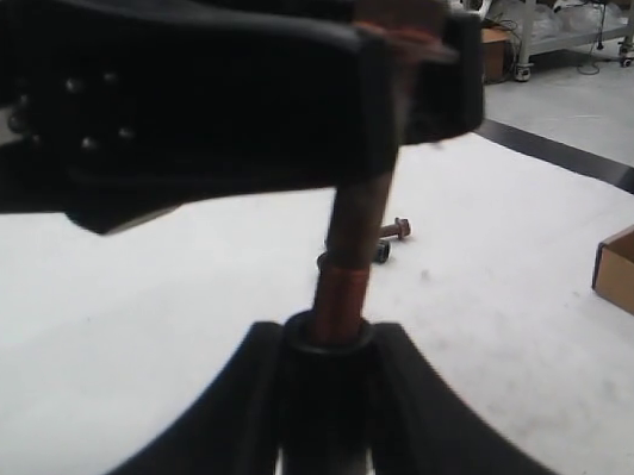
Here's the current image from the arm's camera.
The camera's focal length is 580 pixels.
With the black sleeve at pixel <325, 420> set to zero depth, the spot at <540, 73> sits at 133 in.
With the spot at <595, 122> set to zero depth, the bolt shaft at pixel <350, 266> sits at -104 in.
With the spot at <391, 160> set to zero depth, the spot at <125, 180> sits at 1 in.
